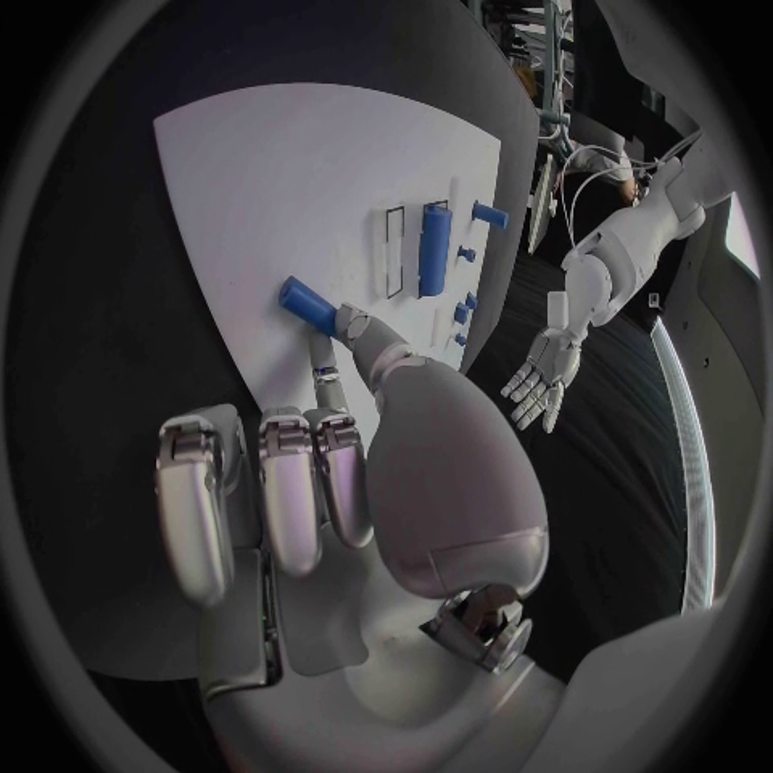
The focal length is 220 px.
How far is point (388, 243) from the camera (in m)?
0.149
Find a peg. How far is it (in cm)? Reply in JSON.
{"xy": [308, 305], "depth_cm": 11.8}
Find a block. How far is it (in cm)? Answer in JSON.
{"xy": [432, 245], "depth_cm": 16.1}
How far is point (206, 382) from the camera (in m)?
0.101
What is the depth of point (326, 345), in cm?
13.6
